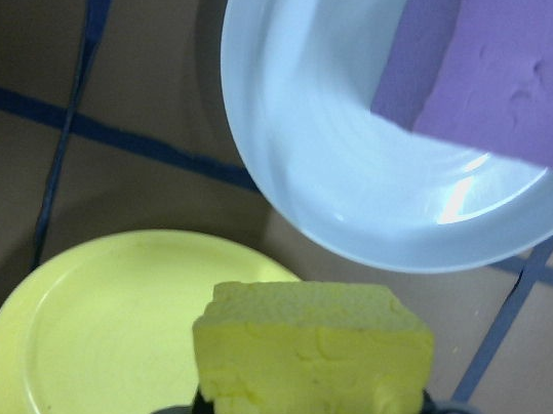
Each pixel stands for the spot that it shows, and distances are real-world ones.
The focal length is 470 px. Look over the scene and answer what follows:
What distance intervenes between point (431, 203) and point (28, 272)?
0.21m

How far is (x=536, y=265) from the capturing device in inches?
9.95

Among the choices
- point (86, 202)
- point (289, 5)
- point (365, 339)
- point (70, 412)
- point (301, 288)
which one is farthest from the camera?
point (70, 412)

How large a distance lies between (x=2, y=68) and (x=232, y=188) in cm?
11.6

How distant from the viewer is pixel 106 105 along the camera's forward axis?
0.714 feet

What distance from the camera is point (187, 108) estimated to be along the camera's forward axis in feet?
0.72

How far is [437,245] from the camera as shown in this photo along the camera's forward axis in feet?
0.76

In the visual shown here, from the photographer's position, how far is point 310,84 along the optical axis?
215 millimetres

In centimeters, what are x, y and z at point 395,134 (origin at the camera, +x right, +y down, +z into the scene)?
(5.6, -3.4, 22.3)

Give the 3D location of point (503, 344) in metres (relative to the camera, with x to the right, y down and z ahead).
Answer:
(0.127, 0.077, 0.267)

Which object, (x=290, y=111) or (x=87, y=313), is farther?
(x=87, y=313)

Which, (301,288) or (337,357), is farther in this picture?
(301,288)

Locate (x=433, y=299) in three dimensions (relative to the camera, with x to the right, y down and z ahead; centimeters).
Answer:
(8.4, 5.0, 25.6)

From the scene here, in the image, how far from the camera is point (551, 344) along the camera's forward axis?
268 millimetres

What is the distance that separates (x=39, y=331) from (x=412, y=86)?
0.713 feet

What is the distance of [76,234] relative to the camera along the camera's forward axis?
0.24m

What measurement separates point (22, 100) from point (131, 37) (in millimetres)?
59

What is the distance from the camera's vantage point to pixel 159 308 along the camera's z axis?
0.25 metres

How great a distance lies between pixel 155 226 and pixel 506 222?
171 millimetres

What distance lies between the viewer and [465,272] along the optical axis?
252 millimetres

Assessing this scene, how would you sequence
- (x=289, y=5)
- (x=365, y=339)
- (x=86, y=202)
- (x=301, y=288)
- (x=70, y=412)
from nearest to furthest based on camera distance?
(x=365, y=339) < (x=301, y=288) < (x=289, y=5) < (x=86, y=202) < (x=70, y=412)

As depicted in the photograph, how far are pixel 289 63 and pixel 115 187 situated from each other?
0.10m
